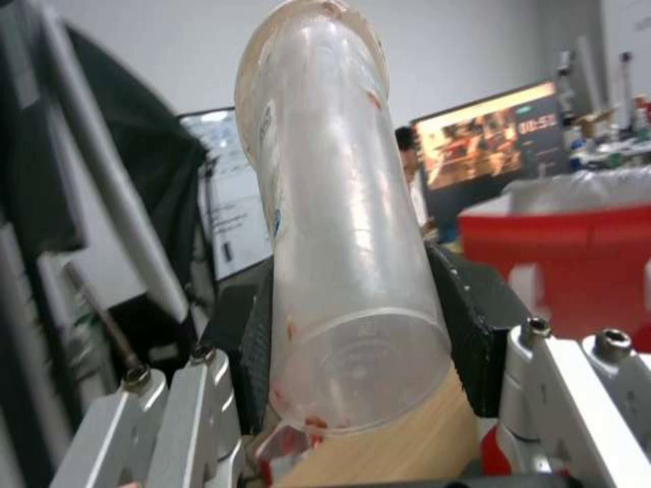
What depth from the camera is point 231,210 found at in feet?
8.038

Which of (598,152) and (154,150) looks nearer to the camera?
(154,150)

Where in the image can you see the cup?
(338, 236)

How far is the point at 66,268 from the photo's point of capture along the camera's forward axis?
6.680ft

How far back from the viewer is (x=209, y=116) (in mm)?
2391

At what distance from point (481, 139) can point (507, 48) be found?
14.692 ft

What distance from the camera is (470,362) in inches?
3.42

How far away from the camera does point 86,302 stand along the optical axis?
2.076 metres

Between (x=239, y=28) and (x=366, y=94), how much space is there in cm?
295.3

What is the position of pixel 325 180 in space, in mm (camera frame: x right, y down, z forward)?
(0, -16, 104)

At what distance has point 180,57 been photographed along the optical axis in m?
2.448

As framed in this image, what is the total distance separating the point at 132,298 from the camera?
2318mm

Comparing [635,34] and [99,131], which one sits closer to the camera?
[99,131]

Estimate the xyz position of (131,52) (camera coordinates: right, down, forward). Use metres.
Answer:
(-1.349, -1.023, 2.290)

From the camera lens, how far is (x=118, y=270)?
227.0 centimetres

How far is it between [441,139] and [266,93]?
57.09 inches

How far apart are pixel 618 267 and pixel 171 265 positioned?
3.338ft

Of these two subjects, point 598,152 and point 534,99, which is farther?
point 598,152
